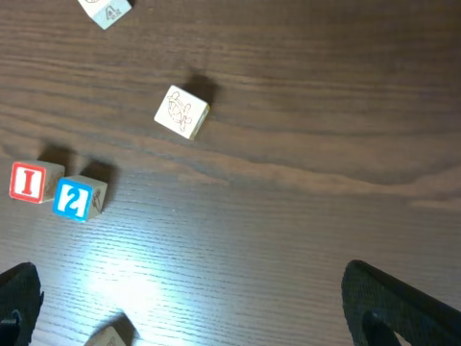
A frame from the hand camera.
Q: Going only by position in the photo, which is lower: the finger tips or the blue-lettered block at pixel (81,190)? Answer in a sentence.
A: In the photo, the finger tips appear lower than the blue-lettered block at pixel (81,190).
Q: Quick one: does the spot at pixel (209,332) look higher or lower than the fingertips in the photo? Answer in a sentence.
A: In the photo, the spot at pixel (209,332) appears lower than the fingertips.
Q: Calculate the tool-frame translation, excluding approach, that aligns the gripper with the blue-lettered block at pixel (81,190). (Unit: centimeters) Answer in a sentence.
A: The alignment correction needed for the blue-lettered block at pixel (81,190) in the gripper frame is 8.4 cm to the left and 4.4 cm down.
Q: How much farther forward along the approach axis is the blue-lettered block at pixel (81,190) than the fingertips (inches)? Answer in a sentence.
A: In the pointing direction, the distance still to close between the jaws and the blue-lettered block at pixel (81,190) is 5.7 in.
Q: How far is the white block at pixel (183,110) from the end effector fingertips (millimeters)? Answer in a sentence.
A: The Euclidean distance from the gripper fingertips to the white block at pixel (183,110) is 156 mm.
